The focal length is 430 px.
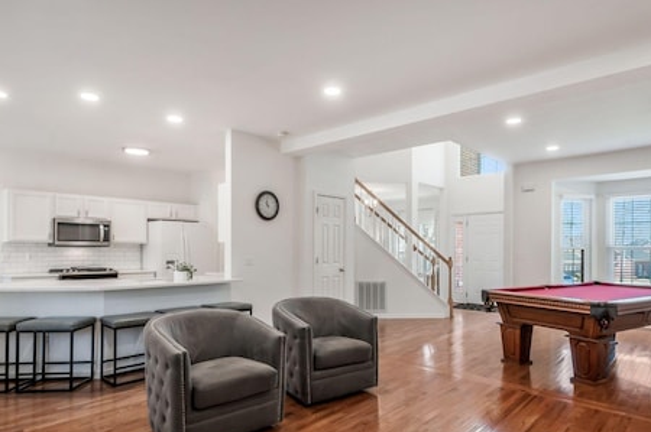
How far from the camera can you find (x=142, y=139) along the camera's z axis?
20.3 ft

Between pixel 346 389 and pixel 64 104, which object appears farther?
pixel 64 104

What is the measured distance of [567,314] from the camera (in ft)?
13.1

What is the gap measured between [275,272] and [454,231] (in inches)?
217

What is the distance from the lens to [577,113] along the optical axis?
4938mm

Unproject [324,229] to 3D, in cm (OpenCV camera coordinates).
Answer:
(0, 21, 655)

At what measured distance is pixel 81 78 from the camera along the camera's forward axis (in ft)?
13.1

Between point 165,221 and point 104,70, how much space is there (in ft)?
13.4

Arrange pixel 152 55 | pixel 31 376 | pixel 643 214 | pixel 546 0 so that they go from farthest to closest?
pixel 643 214 > pixel 31 376 > pixel 152 55 > pixel 546 0

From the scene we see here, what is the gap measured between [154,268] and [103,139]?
2.38m

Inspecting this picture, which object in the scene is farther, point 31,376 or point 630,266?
point 630,266

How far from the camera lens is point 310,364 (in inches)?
134

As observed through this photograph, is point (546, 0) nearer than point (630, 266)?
Yes

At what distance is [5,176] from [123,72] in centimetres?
421

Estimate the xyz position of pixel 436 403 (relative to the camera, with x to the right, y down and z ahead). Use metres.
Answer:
(0.91, 1.55, 3.40)

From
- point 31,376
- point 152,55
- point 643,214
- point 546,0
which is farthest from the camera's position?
point 643,214

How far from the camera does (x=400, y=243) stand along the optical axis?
9.05 metres

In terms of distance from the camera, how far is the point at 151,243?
769 centimetres

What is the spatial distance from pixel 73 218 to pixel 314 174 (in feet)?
12.8

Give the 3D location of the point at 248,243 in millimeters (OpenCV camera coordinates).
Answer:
(-1012, 374, 5655)

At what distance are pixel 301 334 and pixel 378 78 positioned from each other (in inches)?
92.3

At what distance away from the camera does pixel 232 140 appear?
222 inches

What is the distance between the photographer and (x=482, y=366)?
4482 mm
